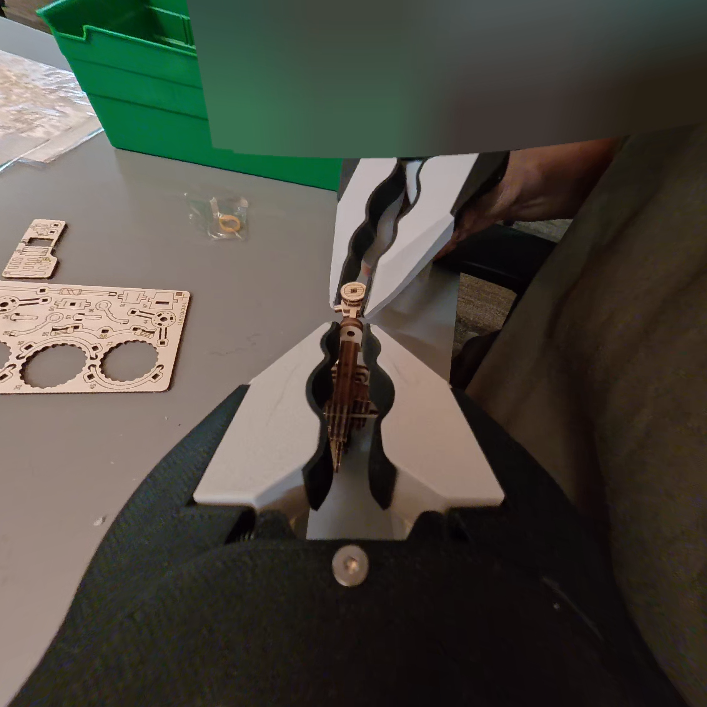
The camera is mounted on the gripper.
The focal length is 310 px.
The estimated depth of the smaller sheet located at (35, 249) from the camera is 10 inches.
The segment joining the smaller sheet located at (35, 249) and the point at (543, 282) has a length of 16 inches.
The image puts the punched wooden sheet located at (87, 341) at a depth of 8 inches.
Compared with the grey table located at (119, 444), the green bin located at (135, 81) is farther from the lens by 4 inches.
